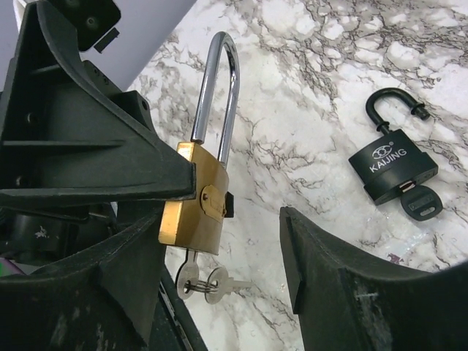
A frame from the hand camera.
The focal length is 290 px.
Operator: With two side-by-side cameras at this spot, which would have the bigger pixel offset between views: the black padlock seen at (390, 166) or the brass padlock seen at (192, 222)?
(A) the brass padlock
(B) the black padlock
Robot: A
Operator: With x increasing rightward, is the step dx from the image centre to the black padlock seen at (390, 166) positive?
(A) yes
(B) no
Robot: A
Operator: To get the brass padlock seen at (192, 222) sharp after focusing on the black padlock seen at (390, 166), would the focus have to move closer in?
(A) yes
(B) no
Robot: A
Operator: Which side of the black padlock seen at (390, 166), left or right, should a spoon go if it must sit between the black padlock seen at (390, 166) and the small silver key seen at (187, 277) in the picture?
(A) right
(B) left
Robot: B
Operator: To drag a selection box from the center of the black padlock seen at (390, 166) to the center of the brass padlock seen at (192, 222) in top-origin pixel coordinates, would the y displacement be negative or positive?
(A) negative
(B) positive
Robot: B
